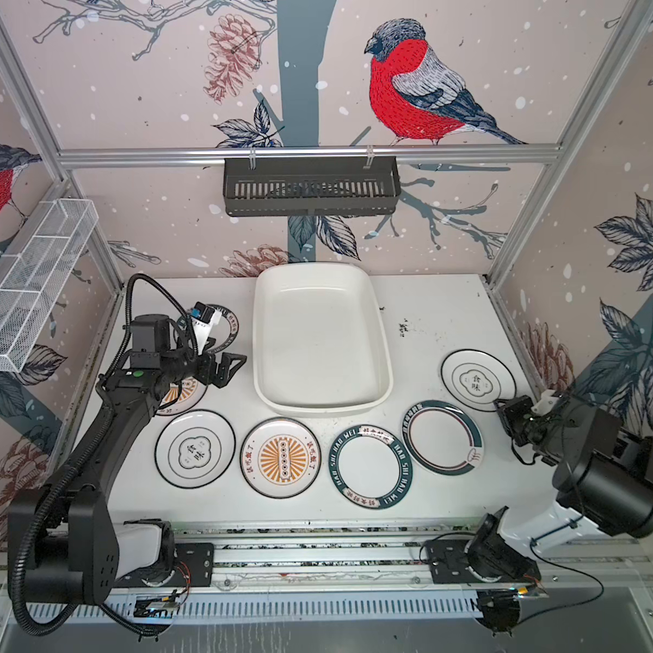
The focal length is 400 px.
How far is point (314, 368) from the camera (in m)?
1.020
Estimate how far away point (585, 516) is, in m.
0.489
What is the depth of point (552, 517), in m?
0.534
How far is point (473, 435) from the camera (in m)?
0.902
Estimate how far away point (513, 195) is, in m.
1.051
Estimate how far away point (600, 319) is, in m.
0.828
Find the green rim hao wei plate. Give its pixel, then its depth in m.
(370, 466), 0.864 m
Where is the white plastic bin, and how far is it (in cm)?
(321, 349), 105.8 cm
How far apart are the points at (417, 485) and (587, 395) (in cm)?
43.5
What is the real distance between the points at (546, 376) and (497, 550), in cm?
55.0
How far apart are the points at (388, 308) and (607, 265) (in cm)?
50.8
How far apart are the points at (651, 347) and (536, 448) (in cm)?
27.9
